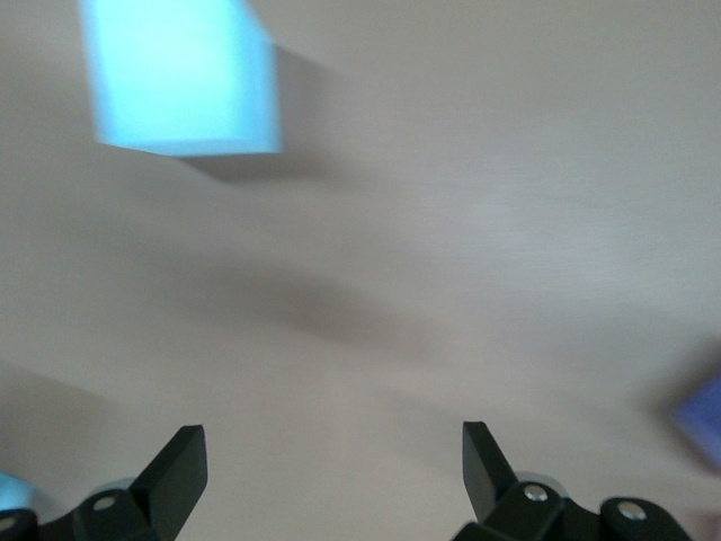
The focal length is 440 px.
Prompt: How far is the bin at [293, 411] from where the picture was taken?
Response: I can't see the bin here.

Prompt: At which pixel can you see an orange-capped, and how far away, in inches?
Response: I'd need a view that shows the orange-capped, and this one doesn't.

Prompt: Point to a loose light blue block, then give the depth in inches.
Response: [180, 74], 7.2 inches

